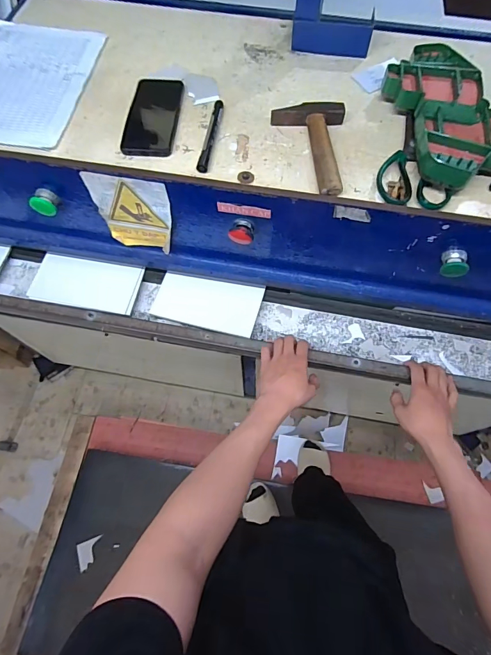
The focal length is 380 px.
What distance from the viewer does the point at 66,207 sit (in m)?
0.652

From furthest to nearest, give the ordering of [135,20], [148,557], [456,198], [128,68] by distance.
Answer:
1. [135,20]
2. [128,68]
3. [456,198]
4. [148,557]

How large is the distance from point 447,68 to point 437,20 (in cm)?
101.9

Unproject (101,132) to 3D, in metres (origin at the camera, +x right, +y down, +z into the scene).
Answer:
(-0.218, -0.298, 0.574)

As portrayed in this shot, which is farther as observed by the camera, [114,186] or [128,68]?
[128,68]

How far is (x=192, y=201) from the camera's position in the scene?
564mm

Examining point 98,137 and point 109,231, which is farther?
point 109,231

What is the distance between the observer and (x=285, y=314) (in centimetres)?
74.2

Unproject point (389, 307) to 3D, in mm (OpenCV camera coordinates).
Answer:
(274, -38, 701)

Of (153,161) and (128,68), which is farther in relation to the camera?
(128,68)

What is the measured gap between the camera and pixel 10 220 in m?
0.725

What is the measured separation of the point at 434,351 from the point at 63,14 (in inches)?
37.52

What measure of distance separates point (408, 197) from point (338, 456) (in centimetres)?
114.5

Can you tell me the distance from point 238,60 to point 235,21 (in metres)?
0.108

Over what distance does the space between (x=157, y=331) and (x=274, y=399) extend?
0.864ft

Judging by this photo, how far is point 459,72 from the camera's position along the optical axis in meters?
0.567

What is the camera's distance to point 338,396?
5.419 feet

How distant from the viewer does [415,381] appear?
629 millimetres

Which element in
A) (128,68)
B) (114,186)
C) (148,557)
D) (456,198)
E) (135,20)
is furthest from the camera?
(135,20)

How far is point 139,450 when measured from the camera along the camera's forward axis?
1.483 metres

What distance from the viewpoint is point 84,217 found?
2.182 ft

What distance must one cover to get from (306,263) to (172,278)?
0.655 meters

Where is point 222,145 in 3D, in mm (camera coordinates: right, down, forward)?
(-34, -276, 564)
